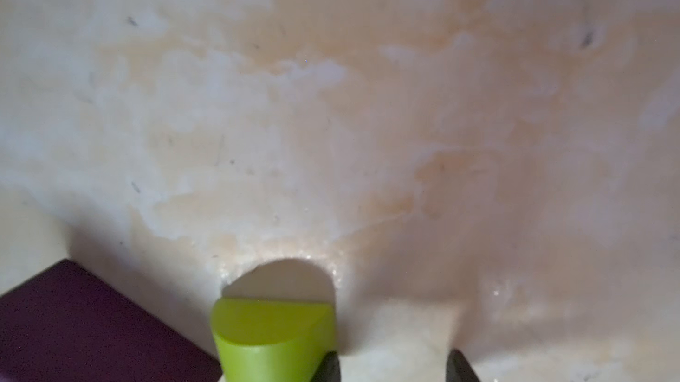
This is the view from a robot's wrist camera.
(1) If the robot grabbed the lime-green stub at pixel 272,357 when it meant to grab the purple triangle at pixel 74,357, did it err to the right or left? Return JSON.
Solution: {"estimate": "right"}
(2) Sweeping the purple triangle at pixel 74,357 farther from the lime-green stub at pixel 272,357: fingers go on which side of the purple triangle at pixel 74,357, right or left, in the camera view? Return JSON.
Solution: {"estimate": "right"}
